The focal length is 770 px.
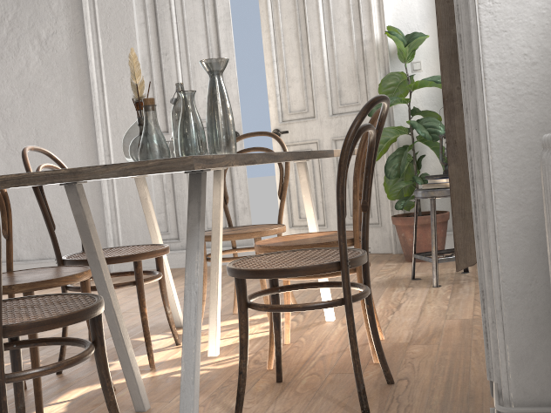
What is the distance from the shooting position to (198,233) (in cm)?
201

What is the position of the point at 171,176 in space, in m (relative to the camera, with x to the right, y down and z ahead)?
(-0.83, -0.24, 6.14)

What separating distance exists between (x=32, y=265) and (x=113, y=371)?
3694mm

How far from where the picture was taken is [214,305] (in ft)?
10.4

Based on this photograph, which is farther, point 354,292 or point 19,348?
point 354,292

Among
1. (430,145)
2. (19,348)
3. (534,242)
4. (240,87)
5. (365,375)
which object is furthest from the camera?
(240,87)

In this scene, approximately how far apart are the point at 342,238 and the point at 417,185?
3.15 metres

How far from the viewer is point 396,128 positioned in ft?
17.3

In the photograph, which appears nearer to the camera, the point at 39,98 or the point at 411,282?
the point at 411,282

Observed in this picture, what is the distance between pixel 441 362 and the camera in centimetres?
270

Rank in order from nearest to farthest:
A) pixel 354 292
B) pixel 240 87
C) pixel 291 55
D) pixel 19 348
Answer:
pixel 19 348 → pixel 354 292 → pixel 291 55 → pixel 240 87

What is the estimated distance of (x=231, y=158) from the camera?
181 centimetres

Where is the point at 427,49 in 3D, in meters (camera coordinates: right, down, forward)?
(1.09, -1.13, 5.51)

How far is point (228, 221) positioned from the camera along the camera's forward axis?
3.91 metres

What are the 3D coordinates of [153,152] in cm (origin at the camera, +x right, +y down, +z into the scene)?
(-38, -17, 241)

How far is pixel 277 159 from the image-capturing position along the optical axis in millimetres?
2209

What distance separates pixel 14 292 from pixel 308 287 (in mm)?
936

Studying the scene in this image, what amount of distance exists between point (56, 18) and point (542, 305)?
5490mm

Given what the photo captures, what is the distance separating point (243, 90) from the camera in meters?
47.7

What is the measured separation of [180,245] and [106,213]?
66 centimetres

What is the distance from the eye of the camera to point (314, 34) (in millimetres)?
5936

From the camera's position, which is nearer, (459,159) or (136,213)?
(459,159)

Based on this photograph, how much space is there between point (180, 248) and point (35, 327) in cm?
442
